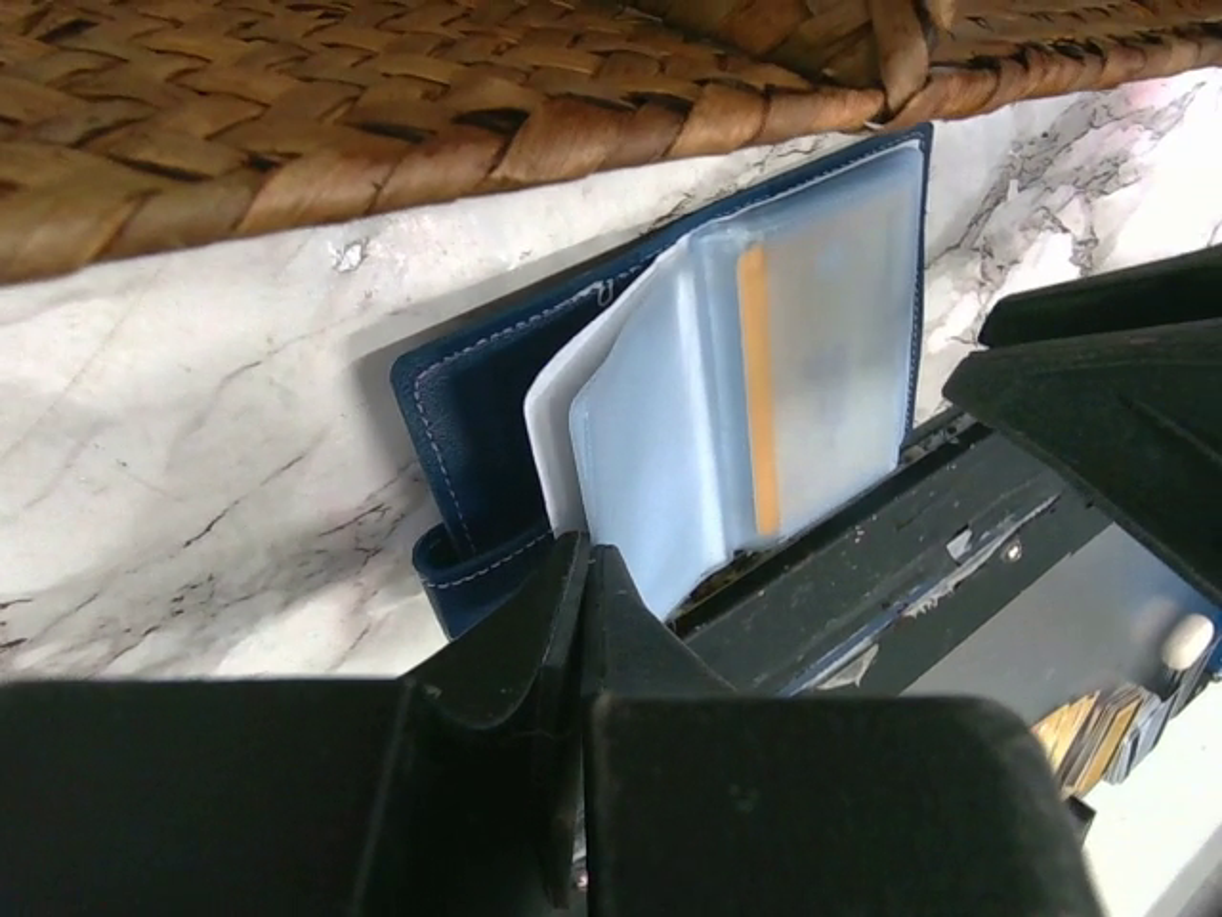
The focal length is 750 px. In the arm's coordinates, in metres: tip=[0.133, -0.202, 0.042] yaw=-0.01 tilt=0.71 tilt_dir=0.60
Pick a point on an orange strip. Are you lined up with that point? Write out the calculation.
Orange strip: pixel (753, 266)
Going straight down, the gripper lands at: (521, 507)
Error right in the picture: about 0.057 m
Error up in the picture: about 0.048 m
Picture right, in the arm's axes = (cos(yaw), sin(yaw)) = (cos(-0.01), sin(-0.01)) = (1.000, -0.010)
Picture up, in the arm's axes = (-sin(yaw), cos(yaw)) = (0.010, 1.000)
Move = error right * picture right + error up * picture up = 0.057 * (1.000, -0.010) + 0.048 * (0.010, 1.000) = (0.057, 0.047) m
Target = tip + move = (0.133, -0.202) + (0.057, 0.047) = (0.190, -0.155) m
Distance to move = sqrt(0.057^2 + 0.047^2) = 0.074 m
Lined up (within 0.02 m)? 0.074 >= 0.02, so no
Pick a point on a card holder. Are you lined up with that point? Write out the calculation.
Card holder: pixel (461, 386)
Going straight down, the gripper lands at: (521, 507)
Error right in the picture: about -0.012 m
Error up in the picture: about 0.031 m
Picture right, in the arm's axes = (cos(yaw), sin(yaw)) = (cos(-0.01), sin(-0.01)) = (1.000, -0.010)
Picture up, in the arm's axes = (-sin(yaw), cos(yaw)) = (0.010, 1.000)
Move = error right * picture right + error up * picture up = -0.012 * (1.000, -0.010) + 0.031 * (0.010, 1.000) = (-0.012, 0.031) m
Target = tip + move = (0.133, -0.202) + (-0.012, 0.031) = (0.121, -0.171) m
Distance to move = sqrt((-0.012)^2 + 0.031^2) = 0.033 m
Lined up (within 0.02 m)? 0.033 >= 0.02, so no
